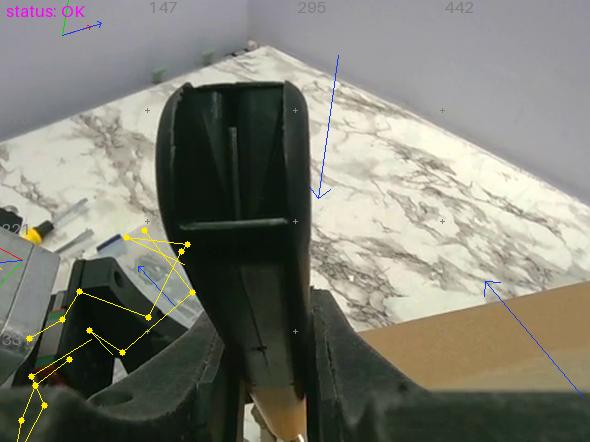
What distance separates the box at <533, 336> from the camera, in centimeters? Roughly 24.6 cm
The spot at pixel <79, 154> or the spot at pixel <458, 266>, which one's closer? The spot at pixel <458, 266>
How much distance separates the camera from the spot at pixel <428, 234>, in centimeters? Roughly 56.6 cm
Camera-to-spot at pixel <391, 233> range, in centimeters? Roughly 56.5 cm
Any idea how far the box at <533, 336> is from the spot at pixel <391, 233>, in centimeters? Roughly 32.2 cm
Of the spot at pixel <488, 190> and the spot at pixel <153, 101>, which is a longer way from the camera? The spot at pixel <153, 101>
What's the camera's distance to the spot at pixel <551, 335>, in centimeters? Roughly 24.6 cm
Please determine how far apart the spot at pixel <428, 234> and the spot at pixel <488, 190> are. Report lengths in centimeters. Roughly 12.3 cm
